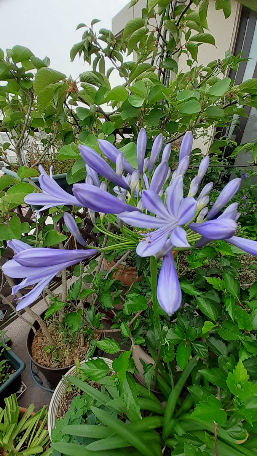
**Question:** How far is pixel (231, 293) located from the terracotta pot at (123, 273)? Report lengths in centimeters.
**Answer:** My estimate is 50.1 centimeters.

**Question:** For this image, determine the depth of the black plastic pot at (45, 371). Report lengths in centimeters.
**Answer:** Depth: 72.2 centimeters.

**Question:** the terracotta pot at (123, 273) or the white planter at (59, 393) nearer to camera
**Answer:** Going with the white planter.

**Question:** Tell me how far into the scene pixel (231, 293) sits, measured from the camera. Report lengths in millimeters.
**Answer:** Somewhere near 434 millimeters.

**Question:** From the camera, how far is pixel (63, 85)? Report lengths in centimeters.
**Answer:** It's about 45.3 centimeters away.

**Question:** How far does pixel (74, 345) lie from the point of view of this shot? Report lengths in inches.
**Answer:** 30.9 inches, roughly.

